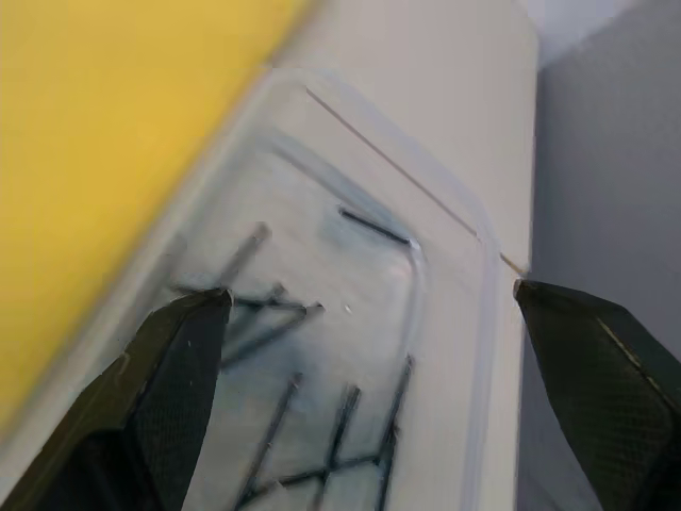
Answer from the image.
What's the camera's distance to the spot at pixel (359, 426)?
20.0cm
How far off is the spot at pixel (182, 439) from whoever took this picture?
7.2cm
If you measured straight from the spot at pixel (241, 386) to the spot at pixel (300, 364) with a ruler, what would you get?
3.1cm
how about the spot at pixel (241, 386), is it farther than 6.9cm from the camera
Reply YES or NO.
YES
